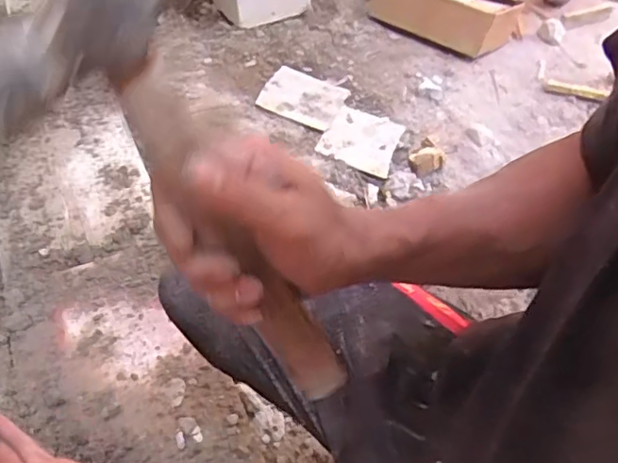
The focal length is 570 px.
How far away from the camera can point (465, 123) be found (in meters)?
1.313

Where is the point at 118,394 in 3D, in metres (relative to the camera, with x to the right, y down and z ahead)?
(-0.263, 0.225, 0.736)

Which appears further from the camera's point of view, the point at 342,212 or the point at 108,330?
the point at 108,330

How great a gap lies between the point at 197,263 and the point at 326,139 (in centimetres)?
96.5

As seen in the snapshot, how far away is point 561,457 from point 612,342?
0.210ft

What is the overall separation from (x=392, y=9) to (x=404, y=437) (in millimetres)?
1282

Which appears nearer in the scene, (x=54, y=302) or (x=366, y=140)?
(x=54, y=302)

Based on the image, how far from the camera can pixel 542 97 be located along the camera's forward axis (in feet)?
4.515

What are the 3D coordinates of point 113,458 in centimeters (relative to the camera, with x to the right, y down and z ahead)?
(-24.6, 28.7, 66.6)

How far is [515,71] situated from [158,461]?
3.832 ft

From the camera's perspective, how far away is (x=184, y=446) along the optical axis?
69.8 cm

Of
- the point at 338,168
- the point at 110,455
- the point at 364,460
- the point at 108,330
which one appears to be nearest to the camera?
the point at 364,460

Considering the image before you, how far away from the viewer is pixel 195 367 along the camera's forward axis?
30.86 inches

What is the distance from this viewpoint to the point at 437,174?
1.204 m

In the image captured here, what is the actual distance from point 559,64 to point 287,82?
60.5 cm

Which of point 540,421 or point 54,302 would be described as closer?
point 540,421

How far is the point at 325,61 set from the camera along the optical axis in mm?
1401

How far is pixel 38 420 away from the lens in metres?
0.695

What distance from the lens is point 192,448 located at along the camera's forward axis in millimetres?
699

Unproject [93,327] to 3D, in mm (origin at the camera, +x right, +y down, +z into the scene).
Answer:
(-328, 147, 813)

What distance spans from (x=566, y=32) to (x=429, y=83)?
1.156 ft

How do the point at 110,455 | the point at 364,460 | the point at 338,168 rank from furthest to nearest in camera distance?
the point at 338,168 > the point at 110,455 > the point at 364,460

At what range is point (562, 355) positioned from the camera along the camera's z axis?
285 mm
